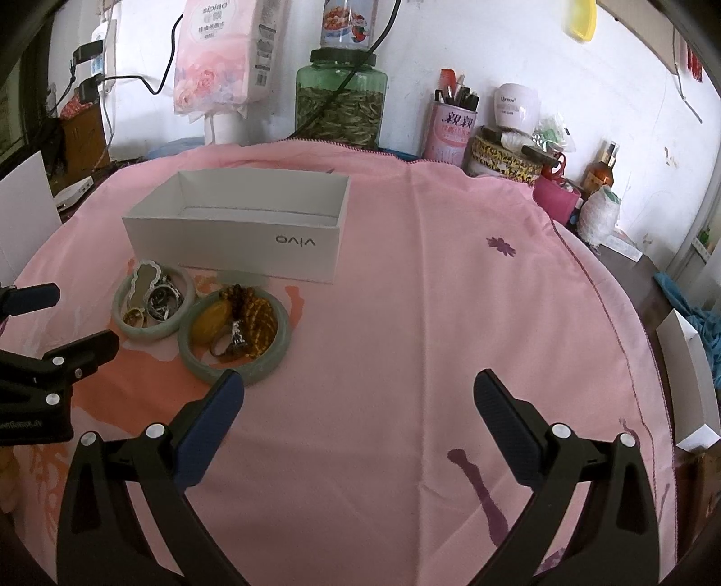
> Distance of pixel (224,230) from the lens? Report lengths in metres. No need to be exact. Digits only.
0.17
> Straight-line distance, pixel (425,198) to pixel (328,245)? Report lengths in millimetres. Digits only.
188
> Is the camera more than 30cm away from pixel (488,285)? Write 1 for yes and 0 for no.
0
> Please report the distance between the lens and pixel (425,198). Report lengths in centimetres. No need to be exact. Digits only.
31
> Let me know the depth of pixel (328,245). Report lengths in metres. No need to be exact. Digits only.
0.17
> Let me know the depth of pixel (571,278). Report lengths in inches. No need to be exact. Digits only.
9
